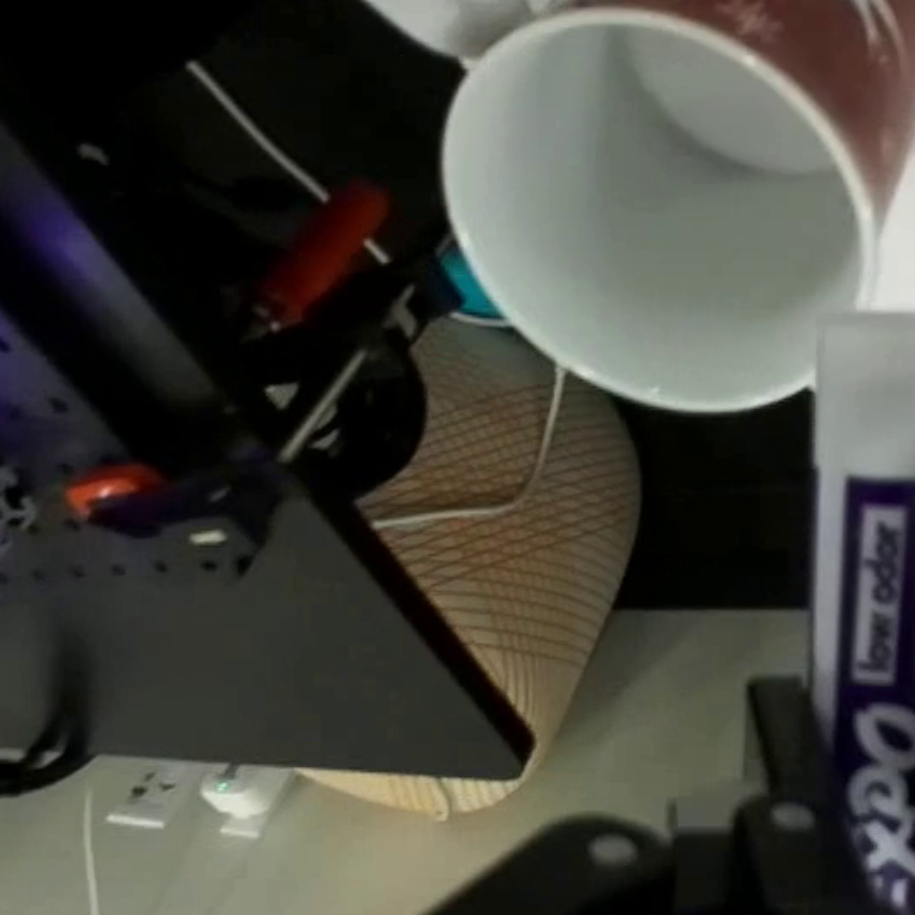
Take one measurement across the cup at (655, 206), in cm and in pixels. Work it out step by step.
Actual span ≈ 9.3 cm
Edge pixels: (448, 206), (888, 206)
Apparent span = 888 − 448 = 440 px
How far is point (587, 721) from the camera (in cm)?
161.4
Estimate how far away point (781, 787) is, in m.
0.136
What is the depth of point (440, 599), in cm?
125.6
